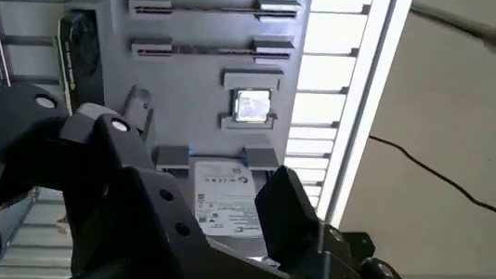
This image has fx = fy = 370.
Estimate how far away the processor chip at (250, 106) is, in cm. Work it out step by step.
Real size ≈ 3.5 cm
Edge pixels: (234, 106), (269, 106)
Apparent size = 269 - 234 = 35 px
Depth = focal length * real size / apparent size = 370 * 3.5 / 35 = 37.0 cm
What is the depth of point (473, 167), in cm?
140.2
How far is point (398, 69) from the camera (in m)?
1.182
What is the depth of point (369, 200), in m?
1.474
